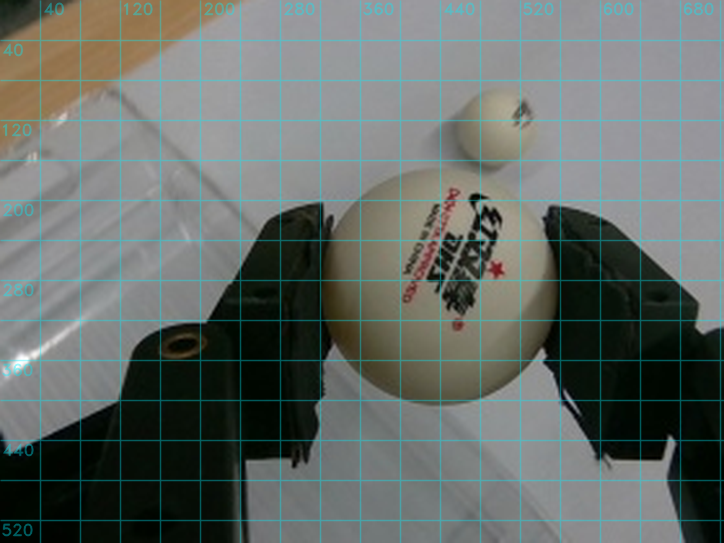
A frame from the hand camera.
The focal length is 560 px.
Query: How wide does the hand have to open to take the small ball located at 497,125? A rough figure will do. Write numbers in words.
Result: Four centimetres
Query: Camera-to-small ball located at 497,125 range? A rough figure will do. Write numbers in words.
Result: Twenty-eight centimetres
